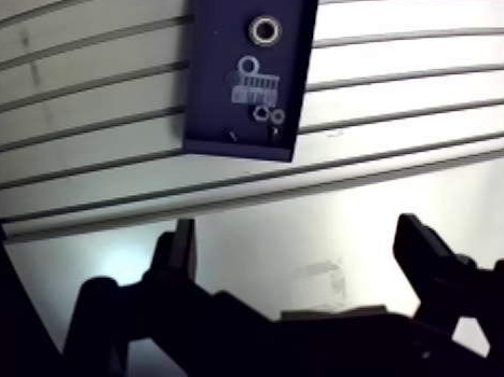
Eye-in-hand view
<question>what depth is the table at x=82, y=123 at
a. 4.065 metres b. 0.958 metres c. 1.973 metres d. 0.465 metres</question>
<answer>d</answer>
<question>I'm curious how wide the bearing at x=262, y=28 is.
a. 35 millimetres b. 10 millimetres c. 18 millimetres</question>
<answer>a</answer>
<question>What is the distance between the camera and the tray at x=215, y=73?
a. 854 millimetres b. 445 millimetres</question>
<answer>b</answer>
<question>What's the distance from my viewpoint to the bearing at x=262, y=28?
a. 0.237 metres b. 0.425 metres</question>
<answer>b</answer>
